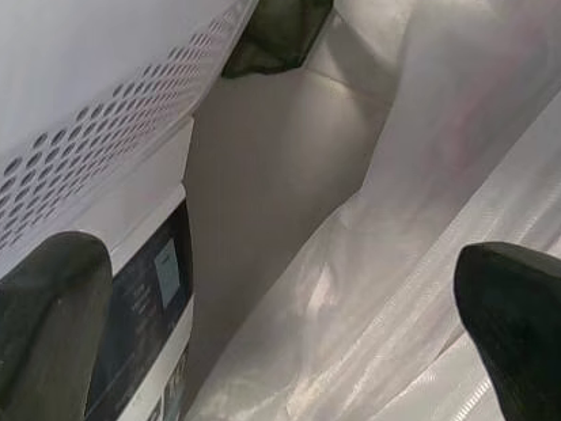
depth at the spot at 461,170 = 319 mm
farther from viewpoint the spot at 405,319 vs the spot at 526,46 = the spot at 405,319
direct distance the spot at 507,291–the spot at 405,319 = 268 mm
